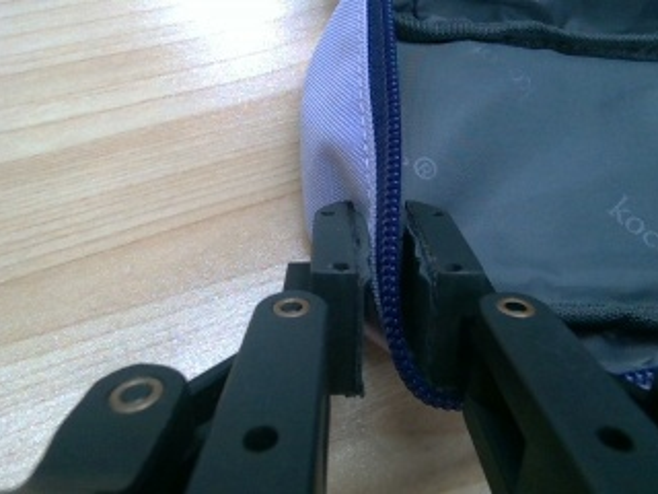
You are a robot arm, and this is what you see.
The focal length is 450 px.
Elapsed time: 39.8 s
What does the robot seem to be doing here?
Gripping the edge of an open bag
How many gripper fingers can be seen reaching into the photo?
Two
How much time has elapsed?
39.8 s
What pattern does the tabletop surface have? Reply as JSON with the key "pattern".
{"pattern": "wood grain"}
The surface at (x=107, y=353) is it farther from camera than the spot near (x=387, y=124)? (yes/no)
Yes
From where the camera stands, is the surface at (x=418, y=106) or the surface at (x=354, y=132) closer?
surface at (x=354, y=132)
